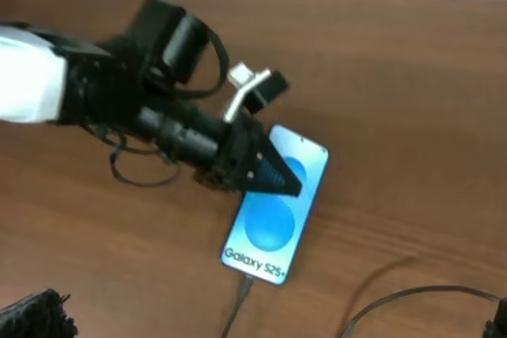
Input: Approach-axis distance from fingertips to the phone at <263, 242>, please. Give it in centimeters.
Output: 30.8 centimeters forward.
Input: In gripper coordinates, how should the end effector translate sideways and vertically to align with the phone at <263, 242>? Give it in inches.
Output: Shift 0.8 inches to the left and 8.0 inches down.
